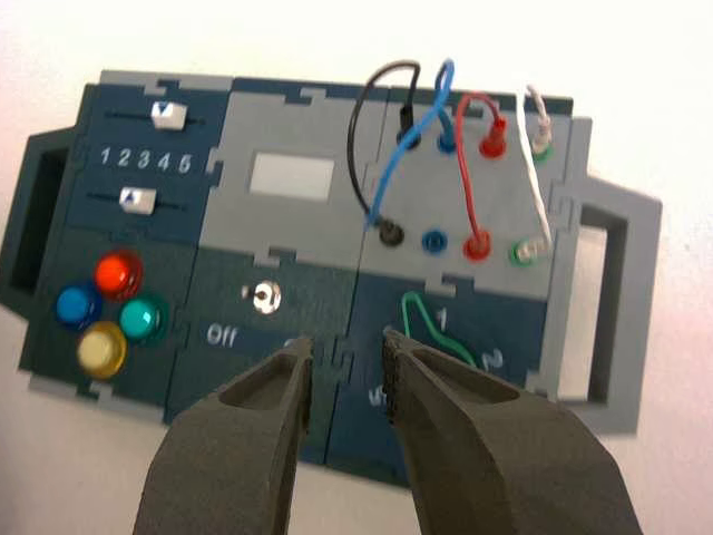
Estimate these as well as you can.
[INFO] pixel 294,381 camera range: 99 mm
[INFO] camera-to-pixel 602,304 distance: 257 mm
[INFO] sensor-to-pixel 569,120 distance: 259 mm
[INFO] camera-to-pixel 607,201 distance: 250 mm
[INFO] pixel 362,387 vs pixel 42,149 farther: pixel 42,149
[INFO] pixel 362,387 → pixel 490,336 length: 72 mm
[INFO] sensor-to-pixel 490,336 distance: 249 mm
